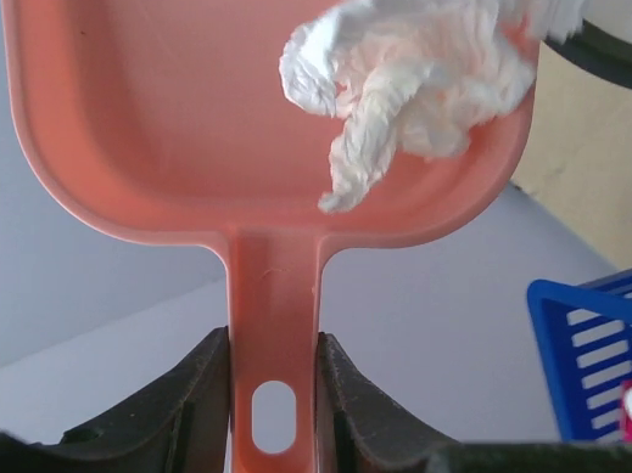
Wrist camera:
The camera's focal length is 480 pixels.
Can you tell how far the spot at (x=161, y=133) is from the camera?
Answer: 15.0 centimetres.
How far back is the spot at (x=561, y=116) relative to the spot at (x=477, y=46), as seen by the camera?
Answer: 35.9 centimetres.
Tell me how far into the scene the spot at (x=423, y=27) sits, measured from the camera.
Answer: 13.5 centimetres.
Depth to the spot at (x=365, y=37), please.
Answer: 13.4 centimetres.
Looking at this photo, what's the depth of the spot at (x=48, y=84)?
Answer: 13.2 centimetres.
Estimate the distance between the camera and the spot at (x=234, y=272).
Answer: 13.1 centimetres.
